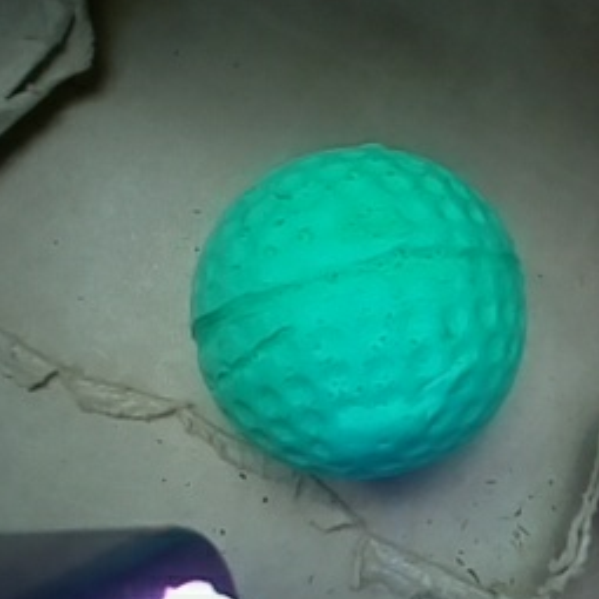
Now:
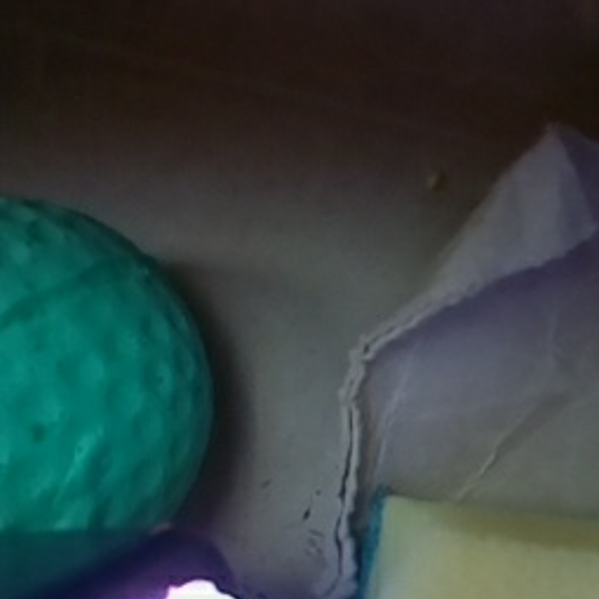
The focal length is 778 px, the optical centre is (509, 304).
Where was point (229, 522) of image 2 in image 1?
[458, 505]
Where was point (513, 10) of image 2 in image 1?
out of view
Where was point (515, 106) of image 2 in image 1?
out of view
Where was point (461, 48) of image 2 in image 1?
out of view
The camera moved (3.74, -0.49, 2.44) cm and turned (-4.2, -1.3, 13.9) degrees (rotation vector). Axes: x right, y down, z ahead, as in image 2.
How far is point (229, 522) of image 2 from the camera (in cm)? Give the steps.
In image 1: (458, 505)
Lens distortion: small
With the camera's turn undone = (458, 505) rotated by (4.2, 1.3, -13.9) degrees = (518, 450)
Parallax in x = 518 - 229 = 289 px
Pixels from centre = 518 - 509 = 9 px
Depth = (focal length · move right - pixels from centre · move ahead) / parallax = (778 · 3.74 - 9 · 2.44) / 289 = (2909.72 - 21.96) / 289 = 2887.76 / 289 = 10.0 cm
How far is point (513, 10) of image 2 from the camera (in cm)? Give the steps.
In image 1: out of view, so can't triangulate
Estimated depth ≈ 10.7 cm
